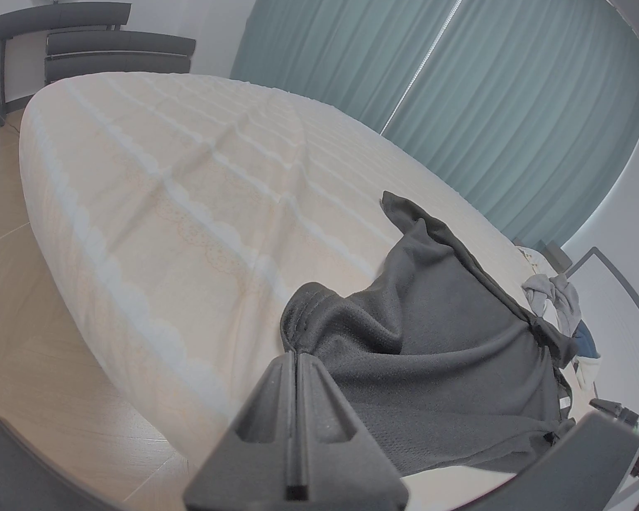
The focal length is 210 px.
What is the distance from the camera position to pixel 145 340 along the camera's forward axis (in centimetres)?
7.9

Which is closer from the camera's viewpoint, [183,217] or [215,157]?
[183,217]

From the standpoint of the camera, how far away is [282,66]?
57.04 inches

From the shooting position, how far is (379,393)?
114mm

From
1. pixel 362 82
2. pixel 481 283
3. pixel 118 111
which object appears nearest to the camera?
pixel 118 111

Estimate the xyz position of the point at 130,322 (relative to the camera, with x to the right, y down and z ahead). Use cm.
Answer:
(-9.1, 3.4, 7.9)

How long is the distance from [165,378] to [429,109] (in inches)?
70.26

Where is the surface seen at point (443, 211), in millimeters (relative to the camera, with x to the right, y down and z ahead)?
(324, -110, 518)

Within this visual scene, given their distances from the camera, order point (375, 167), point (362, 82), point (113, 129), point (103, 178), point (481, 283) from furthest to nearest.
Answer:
point (362, 82)
point (375, 167)
point (481, 283)
point (113, 129)
point (103, 178)

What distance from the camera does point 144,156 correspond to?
5.72 inches

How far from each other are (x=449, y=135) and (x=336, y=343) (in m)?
1.70

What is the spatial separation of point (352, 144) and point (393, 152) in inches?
16.28

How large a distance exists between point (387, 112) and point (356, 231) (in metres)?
1.59

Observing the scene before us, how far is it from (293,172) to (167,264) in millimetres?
180

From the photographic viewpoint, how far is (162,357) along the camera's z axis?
0.08 metres

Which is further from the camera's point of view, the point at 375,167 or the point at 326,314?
the point at 375,167

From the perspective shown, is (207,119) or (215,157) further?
(207,119)

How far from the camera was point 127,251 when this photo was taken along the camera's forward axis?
0.09 m

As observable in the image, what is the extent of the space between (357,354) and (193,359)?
8.6cm

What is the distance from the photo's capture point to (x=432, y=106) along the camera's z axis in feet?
3.99

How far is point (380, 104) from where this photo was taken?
1.35 meters

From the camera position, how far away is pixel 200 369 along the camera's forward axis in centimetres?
8.4

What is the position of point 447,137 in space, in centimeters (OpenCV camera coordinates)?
(91.6, -80.6, 127.9)
